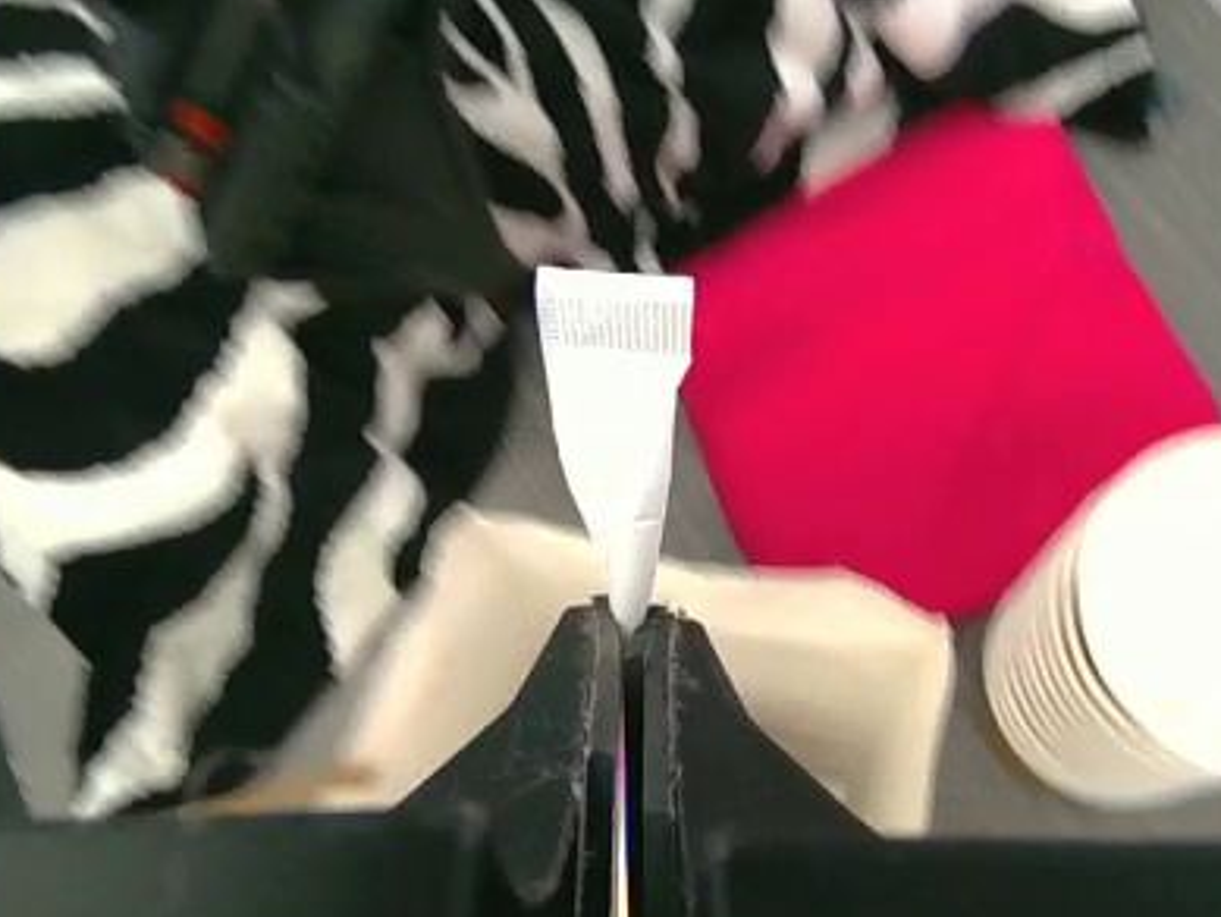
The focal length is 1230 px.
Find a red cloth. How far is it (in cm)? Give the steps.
Pixel: (933, 350)
Edge pixels: (723, 501), (1127, 266)
Size in the image = sqrt((1127 - 723)**2 + (501 - 266)**2) = 467 px
True size ~ 21.7 cm
Distance = focal length * true size / size in the image = 1230 * 21.7 / 467 = 57.2 cm
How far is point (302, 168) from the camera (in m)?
0.257
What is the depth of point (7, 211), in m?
0.462
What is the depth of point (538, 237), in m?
0.519
